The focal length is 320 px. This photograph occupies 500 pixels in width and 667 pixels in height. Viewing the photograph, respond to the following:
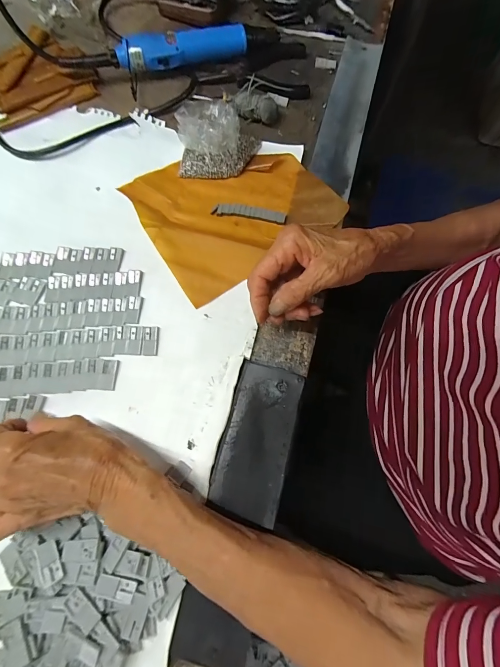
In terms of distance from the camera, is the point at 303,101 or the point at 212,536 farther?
the point at 303,101

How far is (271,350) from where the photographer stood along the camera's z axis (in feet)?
1.025

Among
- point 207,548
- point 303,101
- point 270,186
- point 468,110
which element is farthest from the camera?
point 468,110

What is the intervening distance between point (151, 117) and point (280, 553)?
0.475 metres

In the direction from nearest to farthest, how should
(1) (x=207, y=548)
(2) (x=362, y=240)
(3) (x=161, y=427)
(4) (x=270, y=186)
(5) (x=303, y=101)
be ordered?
(1) (x=207, y=548)
(2) (x=362, y=240)
(3) (x=161, y=427)
(4) (x=270, y=186)
(5) (x=303, y=101)

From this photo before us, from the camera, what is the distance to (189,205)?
0.362 meters

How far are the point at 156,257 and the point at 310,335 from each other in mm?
175

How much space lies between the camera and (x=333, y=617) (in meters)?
0.188

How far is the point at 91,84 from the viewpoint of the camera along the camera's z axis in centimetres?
41.8

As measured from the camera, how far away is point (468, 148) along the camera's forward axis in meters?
1.208

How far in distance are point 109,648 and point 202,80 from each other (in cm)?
58.3

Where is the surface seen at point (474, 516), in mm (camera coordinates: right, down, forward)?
(149, 120, 214)

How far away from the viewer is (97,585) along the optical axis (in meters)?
0.253

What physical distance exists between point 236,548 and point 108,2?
725 mm

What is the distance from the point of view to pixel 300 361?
1.009ft

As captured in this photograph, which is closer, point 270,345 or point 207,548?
point 207,548

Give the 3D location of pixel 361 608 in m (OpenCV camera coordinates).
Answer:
(0.066, 0.160, 0.196)

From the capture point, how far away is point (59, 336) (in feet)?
1.059

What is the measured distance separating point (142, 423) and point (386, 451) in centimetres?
23.6

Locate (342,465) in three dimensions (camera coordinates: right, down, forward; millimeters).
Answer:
(117, 164, 411)

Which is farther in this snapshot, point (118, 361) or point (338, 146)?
point (338, 146)

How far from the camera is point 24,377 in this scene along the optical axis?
0.313m

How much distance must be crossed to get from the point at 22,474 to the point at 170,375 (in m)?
0.125
